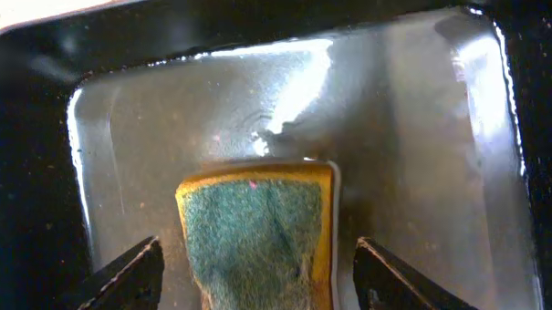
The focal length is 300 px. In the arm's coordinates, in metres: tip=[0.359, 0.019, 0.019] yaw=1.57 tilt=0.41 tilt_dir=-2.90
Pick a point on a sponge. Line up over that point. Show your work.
Sponge: pixel (255, 222)
Where the gripper would land: (256, 253)
Gap right in the picture ≈ 0.000 m
Gap up in the picture ≈ 0.013 m
Picture right, in the arm's axes = (cos(yaw), sin(yaw)) = (cos(1.57), sin(1.57)) = (0.001, 1.000)
Picture up, in the arm's axes = (-sin(yaw), cos(yaw)) = (-1.000, 0.001)
Move = gap right × picture right + gap up × picture up = 0.000 × (0.001, 1.000) + 0.013 × (-1.000, 0.001) = (-0.013, 0.000) m
Target = tip + move = (0.359, 0.019) + (-0.013, 0.000) = (0.346, 0.019) m
Length of the move = √((-0.013)² + 0.000²) = 0.013 m
Lined up to begin with (within 0.02 m)? 0.013 < 0.02, so yes
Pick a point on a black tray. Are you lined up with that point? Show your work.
Black tray: pixel (23, 118)
Where the gripper would land: (256, 253)
Gap right in the picture ≈ -0.087 m
Gap up in the picture ≈ 0.044 m
Picture right, in the arm's axes = (cos(yaw), sin(yaw)) = (cos(1.57), sin(1.57)) = (0.001, 1.000)
Picture up, in the arm's axes = (-sin(yaw), cos(yaw)) = (-1.000, 0.001)
Move = gap right × picture right + gap up × picture up = -0.087 × (0.001, 1.000) + 0.044 × (-1.000, 0.001) = (-0.044, -0.087) m
Target = tip + move = (0.359, 0.019) + (-0.044, -0.087) = (0.315, -0.068) m
Length of the move = √((-0.044)² + (-0.087)²) = 0.097 m
Lined up (within 0.02 m)? 0.097 ≥ 0.02, so no
